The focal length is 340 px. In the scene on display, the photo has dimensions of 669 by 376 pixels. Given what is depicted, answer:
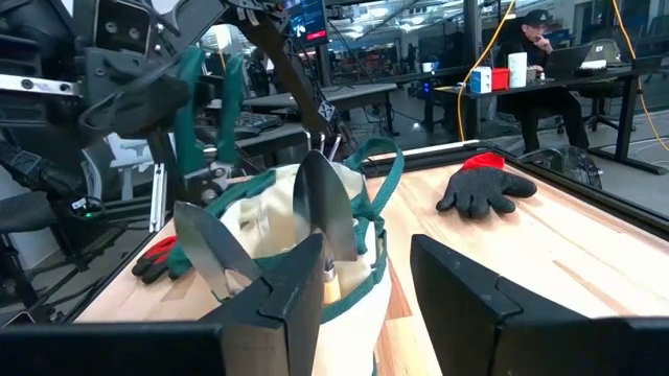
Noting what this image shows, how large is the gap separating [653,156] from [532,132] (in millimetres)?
1123

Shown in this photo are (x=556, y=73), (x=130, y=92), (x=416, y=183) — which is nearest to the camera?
(x=130, y=92)

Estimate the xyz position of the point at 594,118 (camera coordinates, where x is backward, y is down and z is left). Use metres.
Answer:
(-3.600, -0.779, -2.679)

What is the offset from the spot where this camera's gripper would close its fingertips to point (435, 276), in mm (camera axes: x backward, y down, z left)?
(24, 3, -13)

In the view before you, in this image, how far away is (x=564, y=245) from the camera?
1.400 feet

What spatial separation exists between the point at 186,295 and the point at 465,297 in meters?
0.446

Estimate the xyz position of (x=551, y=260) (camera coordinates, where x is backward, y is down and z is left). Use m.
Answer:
(-0.404, 0.083, -0.249)

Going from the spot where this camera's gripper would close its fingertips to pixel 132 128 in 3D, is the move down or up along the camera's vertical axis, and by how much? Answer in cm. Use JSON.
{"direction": "up", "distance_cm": 6.4}

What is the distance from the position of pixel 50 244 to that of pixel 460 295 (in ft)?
11.570

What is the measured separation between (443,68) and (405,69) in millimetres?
417

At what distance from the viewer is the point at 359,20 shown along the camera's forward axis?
3730 millimetres

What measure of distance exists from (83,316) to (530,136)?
337.0 cm

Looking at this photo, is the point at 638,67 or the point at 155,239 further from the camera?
the point at 638,67

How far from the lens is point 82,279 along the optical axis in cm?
225.8

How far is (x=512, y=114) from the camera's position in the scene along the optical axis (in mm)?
3036

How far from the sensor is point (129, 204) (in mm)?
812

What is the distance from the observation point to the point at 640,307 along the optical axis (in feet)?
1.040

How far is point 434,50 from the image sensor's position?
146.87 inches

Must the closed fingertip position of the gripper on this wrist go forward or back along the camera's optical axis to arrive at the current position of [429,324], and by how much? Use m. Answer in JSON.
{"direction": "back", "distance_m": 0.019}

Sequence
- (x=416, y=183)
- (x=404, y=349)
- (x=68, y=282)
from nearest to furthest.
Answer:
(x=404, y=349) < (x=416, y=183) < (x=68, y=282)

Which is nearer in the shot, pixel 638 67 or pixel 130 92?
pixel 130 92

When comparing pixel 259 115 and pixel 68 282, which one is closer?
pixel 259 115

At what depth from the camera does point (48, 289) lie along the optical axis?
2.167m

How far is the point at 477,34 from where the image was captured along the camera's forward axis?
3427 millimetres

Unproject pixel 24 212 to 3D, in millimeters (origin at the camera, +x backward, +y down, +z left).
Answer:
(-1350, 84, 1275)

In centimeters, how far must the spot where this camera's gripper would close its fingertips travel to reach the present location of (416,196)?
55.6

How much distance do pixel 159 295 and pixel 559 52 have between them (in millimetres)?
3288
